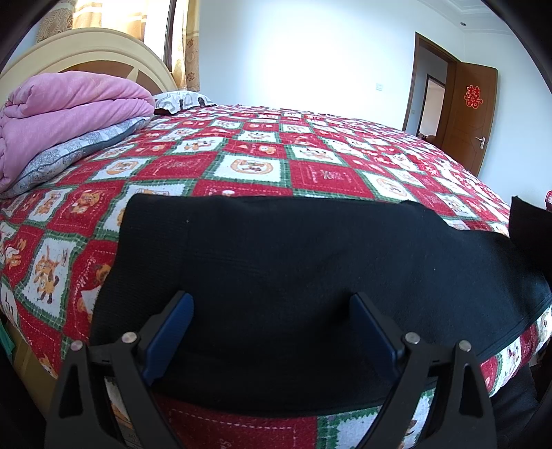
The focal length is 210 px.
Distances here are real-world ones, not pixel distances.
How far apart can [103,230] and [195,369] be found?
15.1 cm

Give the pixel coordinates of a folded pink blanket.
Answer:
(66,114)

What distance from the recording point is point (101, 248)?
13.7cm

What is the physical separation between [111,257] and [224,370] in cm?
12.3

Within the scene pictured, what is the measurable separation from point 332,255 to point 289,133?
0.43 meters

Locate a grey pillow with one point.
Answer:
[79, 152]

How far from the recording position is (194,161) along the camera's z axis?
0.25 meters

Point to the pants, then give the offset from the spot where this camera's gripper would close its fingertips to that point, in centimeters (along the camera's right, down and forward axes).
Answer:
[311, 263], offset (2.4, -1.9, -1.1)

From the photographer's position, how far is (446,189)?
33.1cm

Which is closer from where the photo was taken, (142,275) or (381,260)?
(142,275)

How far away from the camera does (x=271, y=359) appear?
3.62 inches

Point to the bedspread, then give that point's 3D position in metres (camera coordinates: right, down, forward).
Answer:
[262,166], at (-0.009, -0.087, 0.254)

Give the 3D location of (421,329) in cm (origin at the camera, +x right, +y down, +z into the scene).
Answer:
(10.1, 6.2, 10.3)

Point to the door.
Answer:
(469, 117)

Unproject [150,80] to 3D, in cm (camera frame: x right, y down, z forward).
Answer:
(-75.3, -98.5, 90.6)

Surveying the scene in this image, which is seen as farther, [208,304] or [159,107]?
[159,107]

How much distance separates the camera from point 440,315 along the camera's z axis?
109mm

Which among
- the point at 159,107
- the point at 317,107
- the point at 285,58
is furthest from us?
the point at 317,107

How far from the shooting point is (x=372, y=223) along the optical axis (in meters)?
0.14

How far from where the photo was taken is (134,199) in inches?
5.07

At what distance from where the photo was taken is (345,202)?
15.3cm

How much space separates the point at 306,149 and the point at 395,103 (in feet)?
8.38
